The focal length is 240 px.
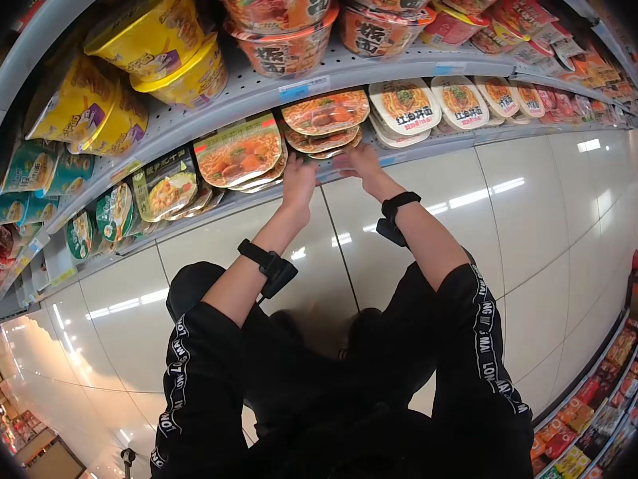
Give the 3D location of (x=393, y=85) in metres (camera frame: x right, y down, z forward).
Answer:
(0.159, -0.326, 0.426)

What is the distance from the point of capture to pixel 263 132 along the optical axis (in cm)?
37.8

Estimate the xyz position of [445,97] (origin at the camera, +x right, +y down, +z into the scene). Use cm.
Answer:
(28.9, -32.2, 43.3)

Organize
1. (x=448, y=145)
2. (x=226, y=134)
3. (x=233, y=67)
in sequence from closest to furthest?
(x=233, y=67)
(x=226, y=134)
(x=448, y=145)

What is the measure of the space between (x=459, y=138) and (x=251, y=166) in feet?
1.984

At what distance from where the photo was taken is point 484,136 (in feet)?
1.969

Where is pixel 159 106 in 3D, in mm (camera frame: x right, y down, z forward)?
(-269, -224, 301)

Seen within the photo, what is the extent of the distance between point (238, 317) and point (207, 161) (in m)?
0.267

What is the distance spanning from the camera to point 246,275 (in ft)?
1.067

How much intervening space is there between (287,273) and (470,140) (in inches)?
26.25

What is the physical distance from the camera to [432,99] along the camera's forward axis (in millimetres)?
433

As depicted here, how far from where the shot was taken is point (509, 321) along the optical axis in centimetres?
75.0

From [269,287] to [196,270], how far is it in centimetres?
12.9

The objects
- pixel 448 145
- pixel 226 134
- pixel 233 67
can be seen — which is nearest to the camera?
pixel 233 67

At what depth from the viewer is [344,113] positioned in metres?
0.375

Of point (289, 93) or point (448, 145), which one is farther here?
point (448, 145)

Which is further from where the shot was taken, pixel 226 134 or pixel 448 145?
pixel 448 145

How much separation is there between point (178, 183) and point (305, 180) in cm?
23.5

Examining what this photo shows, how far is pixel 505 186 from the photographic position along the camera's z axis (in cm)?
352.1

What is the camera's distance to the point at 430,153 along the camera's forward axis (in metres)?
0.628

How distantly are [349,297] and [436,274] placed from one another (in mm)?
449

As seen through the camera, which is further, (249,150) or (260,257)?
(249,150)

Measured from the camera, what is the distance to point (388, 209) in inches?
16.11
